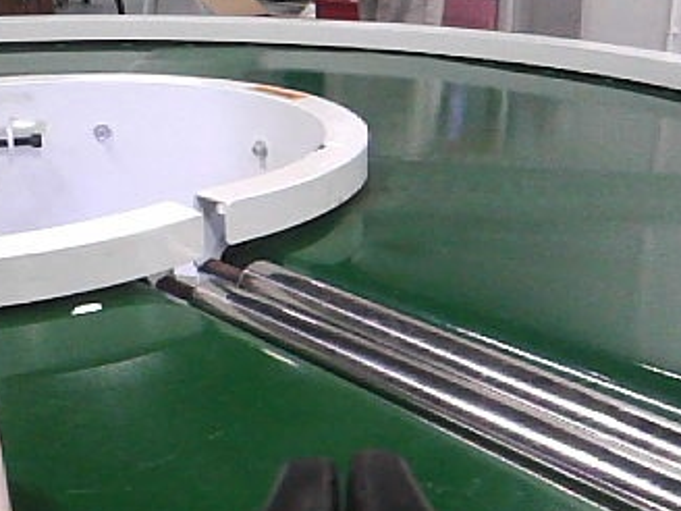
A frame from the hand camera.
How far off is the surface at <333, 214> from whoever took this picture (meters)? 0.831 meters
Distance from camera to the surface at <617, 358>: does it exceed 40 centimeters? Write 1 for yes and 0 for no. 1
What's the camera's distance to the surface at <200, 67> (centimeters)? 146.8 centimeters
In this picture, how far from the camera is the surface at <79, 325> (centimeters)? 60.9 centimeters
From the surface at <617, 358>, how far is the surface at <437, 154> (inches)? 17.8 inches
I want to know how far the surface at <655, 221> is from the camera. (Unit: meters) 0.809 meters
